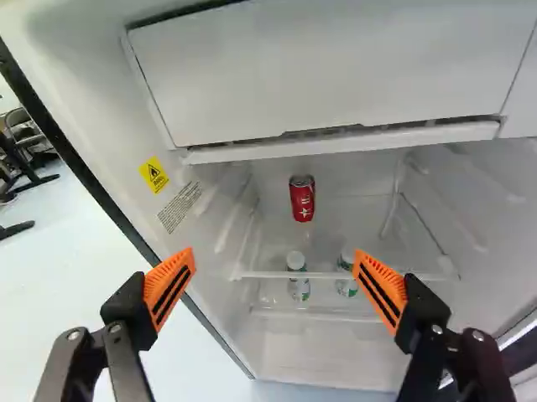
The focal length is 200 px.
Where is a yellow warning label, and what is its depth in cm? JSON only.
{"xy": [155, 173], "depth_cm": 21.8}
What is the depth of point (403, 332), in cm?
11.3
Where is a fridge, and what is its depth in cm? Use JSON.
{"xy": [101, 109], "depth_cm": 16.1}
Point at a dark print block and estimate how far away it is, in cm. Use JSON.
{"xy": [179, 208], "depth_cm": 25.4}
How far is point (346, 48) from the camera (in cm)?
16.1
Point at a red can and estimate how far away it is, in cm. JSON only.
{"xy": [301, 198], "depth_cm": 43.9}
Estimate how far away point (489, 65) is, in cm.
15.8
